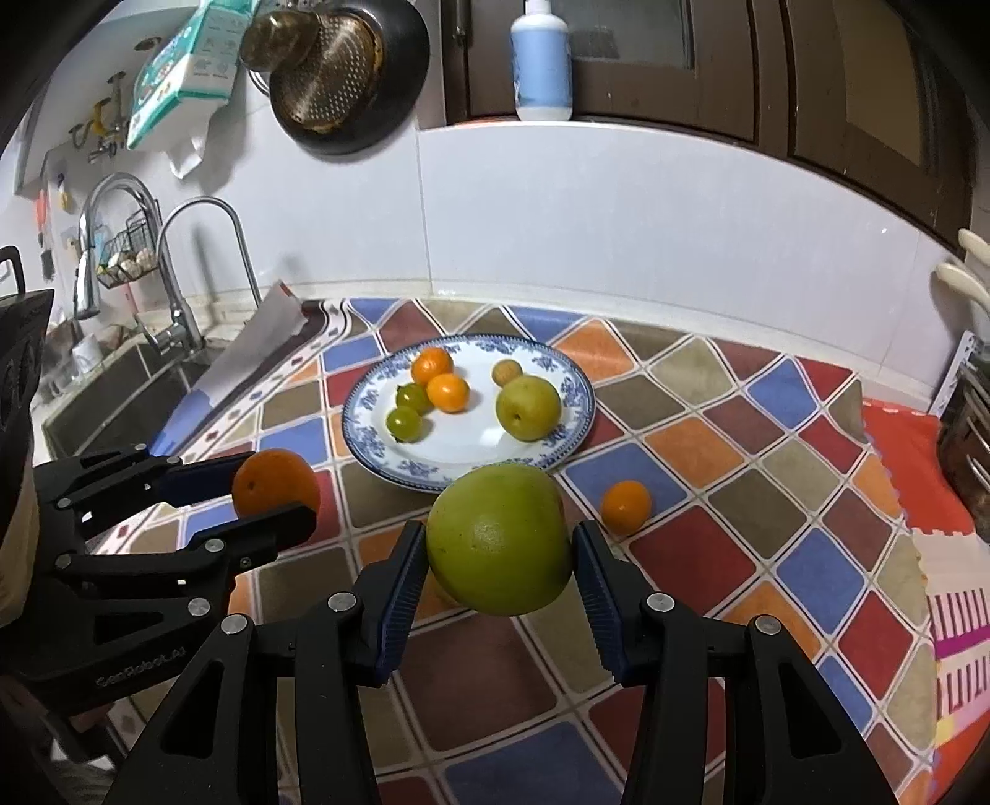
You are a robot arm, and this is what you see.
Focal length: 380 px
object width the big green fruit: 4 cm
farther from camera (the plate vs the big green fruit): the plate
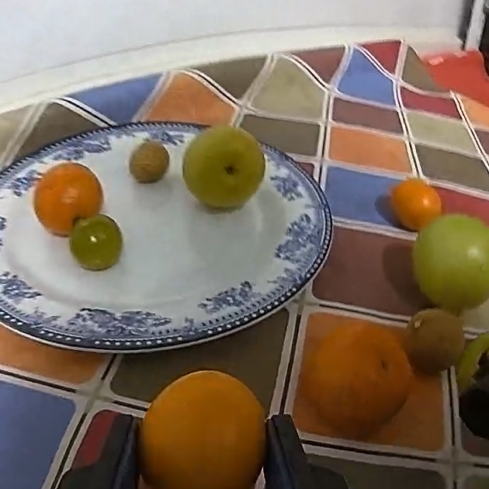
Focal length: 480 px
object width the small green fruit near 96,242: 3 cm
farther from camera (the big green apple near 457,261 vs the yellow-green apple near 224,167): the yellow-green apple
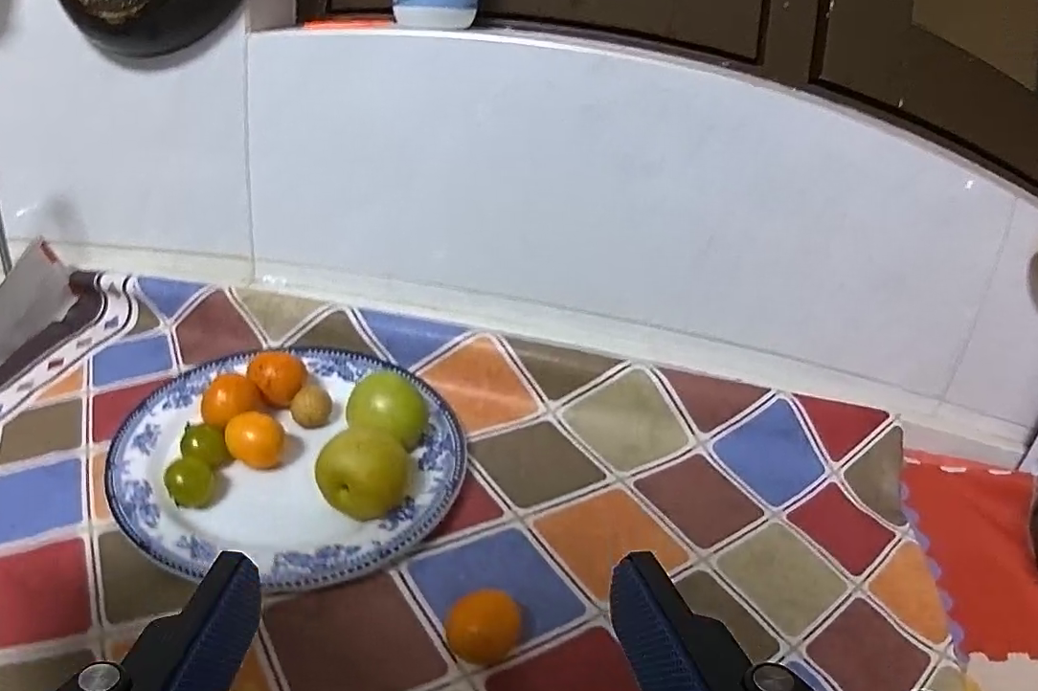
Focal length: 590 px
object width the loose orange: 3 cm
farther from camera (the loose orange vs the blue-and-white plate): the blue-and-white plate
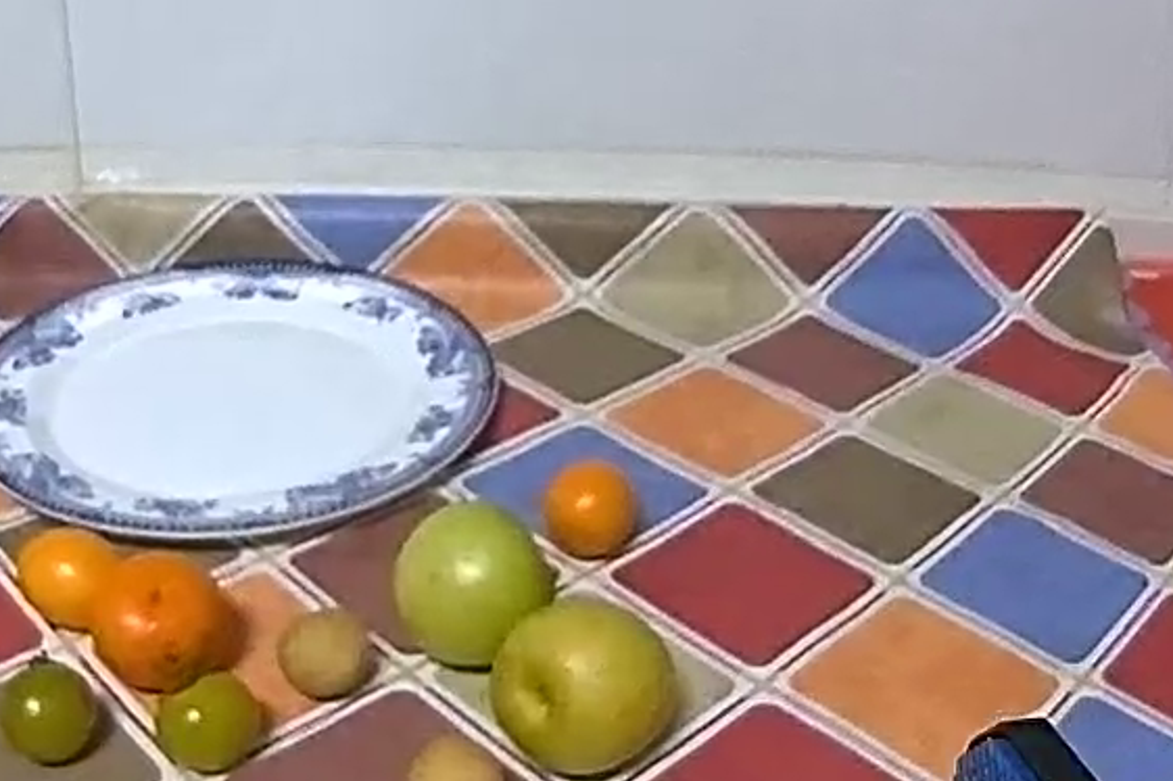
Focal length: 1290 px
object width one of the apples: 5 cm
